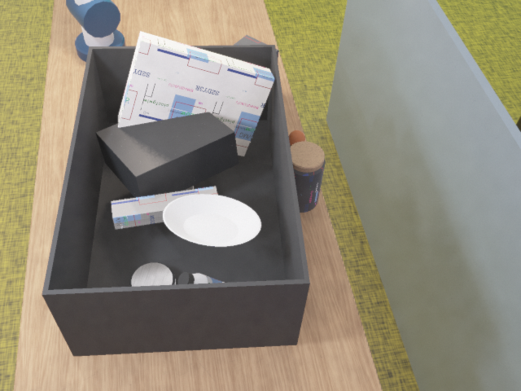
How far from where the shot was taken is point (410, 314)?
165.3 cm

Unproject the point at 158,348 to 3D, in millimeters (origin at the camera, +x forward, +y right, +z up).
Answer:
(1010, -181, -270)

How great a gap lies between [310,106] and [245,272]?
4.569 feet

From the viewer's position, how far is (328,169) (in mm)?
2174

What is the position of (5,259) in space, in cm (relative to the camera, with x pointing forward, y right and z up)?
(186.5, -83.5, -20.9)

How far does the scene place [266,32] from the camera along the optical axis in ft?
5.410

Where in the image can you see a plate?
(212, 220)

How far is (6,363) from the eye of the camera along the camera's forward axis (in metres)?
1.645

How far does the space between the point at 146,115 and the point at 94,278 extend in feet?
1.121

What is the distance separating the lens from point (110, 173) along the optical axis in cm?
128.0

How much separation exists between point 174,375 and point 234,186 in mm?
443

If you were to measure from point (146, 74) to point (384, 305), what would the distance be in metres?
1.103

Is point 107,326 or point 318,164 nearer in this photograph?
point 107,326

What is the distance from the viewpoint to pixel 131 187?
43.57 inches

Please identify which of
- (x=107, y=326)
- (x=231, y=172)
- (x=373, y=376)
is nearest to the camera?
(x=107, y=326)

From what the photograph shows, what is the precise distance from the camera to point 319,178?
1163 millimetres

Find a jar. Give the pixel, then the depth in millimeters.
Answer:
(308, 173), 1136 millimeters

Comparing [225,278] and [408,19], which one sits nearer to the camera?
[225,278]

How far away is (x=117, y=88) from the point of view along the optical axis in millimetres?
1301
